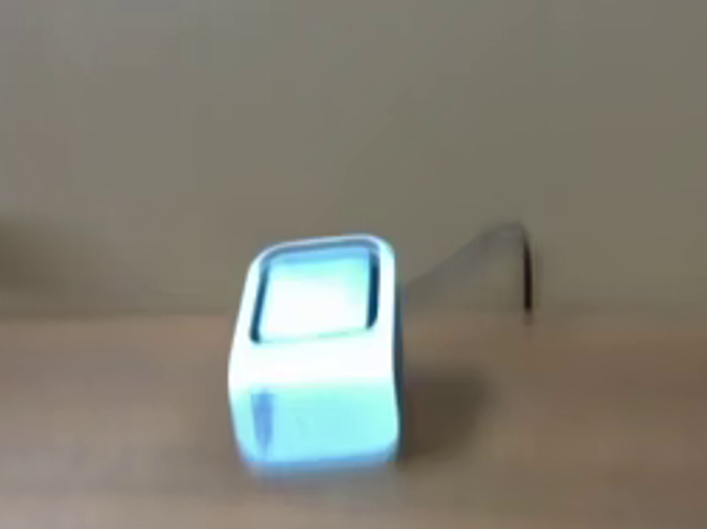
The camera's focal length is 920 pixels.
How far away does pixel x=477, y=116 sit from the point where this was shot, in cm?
Roughly 59.7 cm from the viewpoint.

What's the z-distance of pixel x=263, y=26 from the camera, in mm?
The depth is 624 mm.

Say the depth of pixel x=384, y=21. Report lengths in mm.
The depth is 594 mm.

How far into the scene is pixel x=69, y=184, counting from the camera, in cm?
Looks like 72.8 cm.

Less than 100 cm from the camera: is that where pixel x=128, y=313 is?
yes

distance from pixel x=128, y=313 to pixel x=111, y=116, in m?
Just about 0.161 m.

